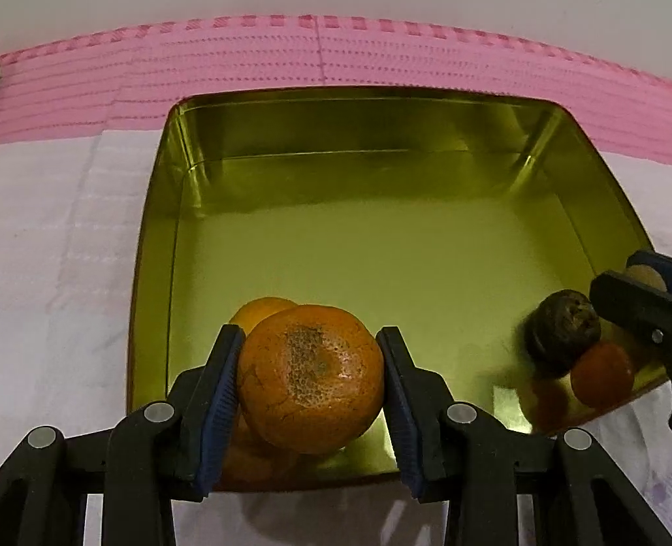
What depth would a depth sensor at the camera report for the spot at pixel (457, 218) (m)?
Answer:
About 0.220 meters
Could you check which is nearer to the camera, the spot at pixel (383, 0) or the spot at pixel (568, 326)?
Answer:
The spot at pixel (568, 326)
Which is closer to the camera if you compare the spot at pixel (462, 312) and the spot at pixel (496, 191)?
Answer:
The spot at pixel (462, 312)
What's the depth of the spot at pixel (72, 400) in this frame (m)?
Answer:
About 0.148 meters
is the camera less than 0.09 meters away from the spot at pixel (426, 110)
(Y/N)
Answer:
N
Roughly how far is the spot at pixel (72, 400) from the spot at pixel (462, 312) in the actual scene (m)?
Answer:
About 0.190 meters
